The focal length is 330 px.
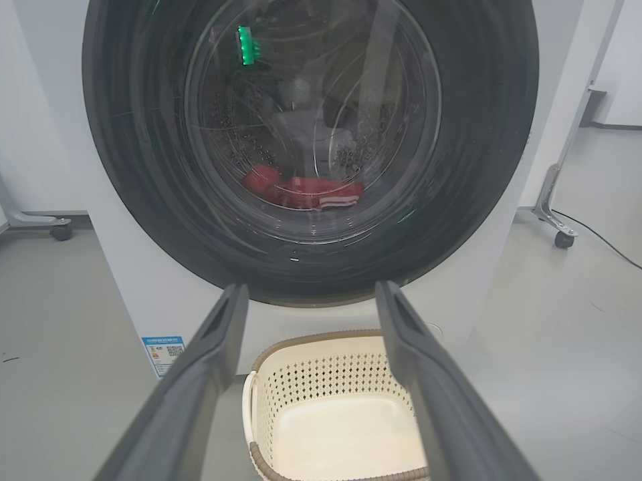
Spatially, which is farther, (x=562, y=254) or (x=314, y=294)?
(x=562, y=254)

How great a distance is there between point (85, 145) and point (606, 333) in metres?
1.080

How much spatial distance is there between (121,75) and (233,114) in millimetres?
134

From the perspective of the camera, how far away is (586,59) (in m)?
0.910

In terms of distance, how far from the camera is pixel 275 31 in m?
0.375

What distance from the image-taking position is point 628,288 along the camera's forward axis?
0.901 m

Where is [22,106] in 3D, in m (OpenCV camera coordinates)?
(-0.816, -0.370, 0.837)

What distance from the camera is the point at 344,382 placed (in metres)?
0.552

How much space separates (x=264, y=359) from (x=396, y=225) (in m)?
0.279

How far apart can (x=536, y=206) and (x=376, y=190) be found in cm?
97.7

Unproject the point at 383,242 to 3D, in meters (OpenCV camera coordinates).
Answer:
(0.082, 0.003, 0.431)

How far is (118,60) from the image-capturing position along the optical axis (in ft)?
1.008

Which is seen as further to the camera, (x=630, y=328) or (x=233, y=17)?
(x=630, y=328)

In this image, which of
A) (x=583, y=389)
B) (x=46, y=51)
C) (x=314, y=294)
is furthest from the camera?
(x=583, y=389)

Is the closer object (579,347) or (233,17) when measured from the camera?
(233,17)

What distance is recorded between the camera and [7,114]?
844 millimetres

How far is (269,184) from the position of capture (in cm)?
46.4

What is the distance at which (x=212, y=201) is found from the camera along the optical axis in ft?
1.387

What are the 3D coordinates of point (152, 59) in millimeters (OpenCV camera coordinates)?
(-176, -190, 334)

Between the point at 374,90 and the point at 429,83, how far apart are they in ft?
0.223

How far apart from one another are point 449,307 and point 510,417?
0.255 metres

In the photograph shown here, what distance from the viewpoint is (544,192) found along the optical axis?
1126mm

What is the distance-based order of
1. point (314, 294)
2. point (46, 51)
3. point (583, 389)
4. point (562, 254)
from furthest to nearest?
1. point (562, 254)
2. point (583, 389)
3. point (314, 294)
4. point (46, 51)
